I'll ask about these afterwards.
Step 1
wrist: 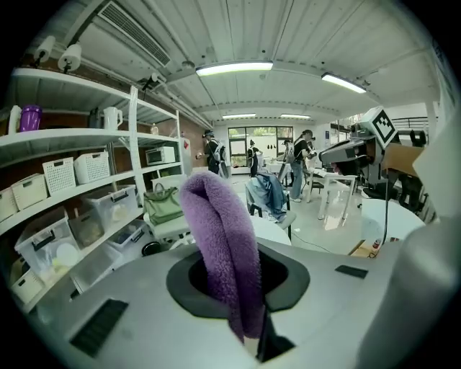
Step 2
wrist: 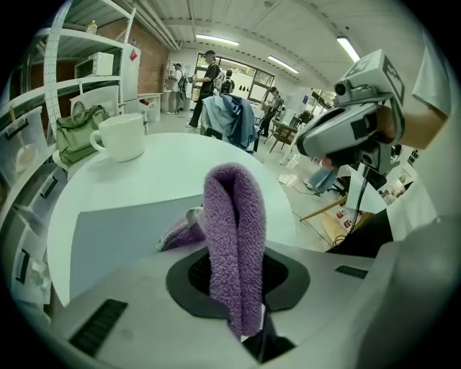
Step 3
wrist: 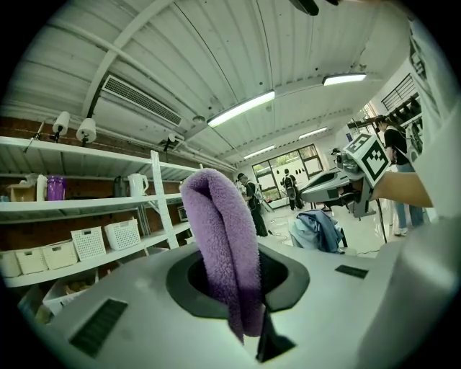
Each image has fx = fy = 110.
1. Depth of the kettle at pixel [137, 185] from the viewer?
0.92m
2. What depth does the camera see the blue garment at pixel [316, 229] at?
0.77m
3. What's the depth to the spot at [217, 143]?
3.24m
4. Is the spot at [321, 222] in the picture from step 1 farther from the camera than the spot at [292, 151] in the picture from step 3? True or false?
false
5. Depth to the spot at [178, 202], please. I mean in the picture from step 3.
1.99m
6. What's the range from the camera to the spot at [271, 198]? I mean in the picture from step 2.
0.21m
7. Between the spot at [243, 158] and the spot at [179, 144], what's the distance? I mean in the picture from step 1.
3.99m
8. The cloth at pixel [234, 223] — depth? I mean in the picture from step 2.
0.07m
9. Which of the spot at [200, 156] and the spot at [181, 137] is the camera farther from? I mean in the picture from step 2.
the spot at [181, 137]
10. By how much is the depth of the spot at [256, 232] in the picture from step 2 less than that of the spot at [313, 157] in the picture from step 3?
4.38m
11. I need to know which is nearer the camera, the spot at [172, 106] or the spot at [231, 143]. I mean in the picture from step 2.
the spot at [231, 143]
